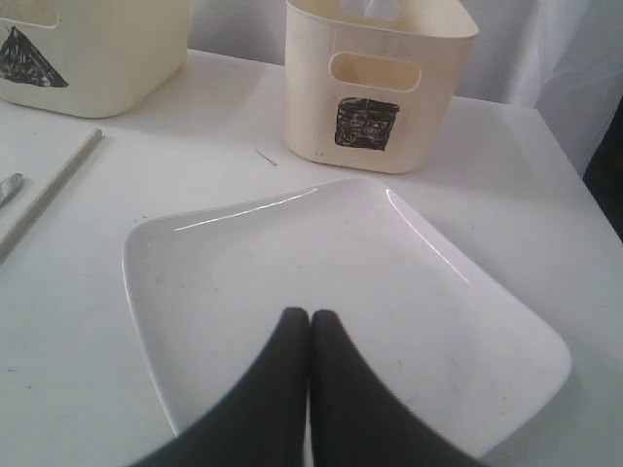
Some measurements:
**Checking: how far is the square bin at 376,89 from my camera right now?**
It's 393 mm away.

**Can you estimate how far the square bin at 376,89 is from the plate at 390,264?**
Looks like 143 mm.

**How long would a straight line from the surface at 59,361 to the surface at 22,17 be?**
Close to 324 mm.

**Tell me the distance between the camera and the plate at 390,264.**
It's 377 mm away.

**How much distance lies between the surface at 388,430 and the triangle bin at 88,49, point to point?**
Straight line: 462 mm.

**Please report the distance between the lens and the triangle bin at 88,49.**
438 mm, roughly.

**What's the camera depth reading for the surface at 388,430?**
It's about 68 mm away.

